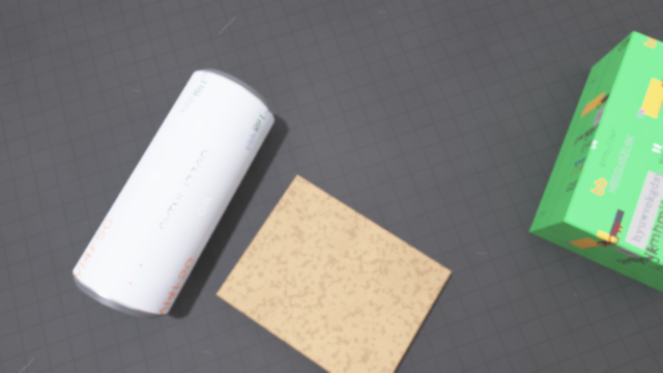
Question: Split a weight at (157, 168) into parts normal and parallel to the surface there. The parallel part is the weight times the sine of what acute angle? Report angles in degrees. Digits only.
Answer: 14

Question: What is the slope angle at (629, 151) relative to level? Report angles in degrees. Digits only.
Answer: 0

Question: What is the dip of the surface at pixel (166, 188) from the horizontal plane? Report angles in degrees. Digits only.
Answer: 7

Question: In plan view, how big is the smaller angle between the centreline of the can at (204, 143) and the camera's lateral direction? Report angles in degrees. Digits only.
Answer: 63

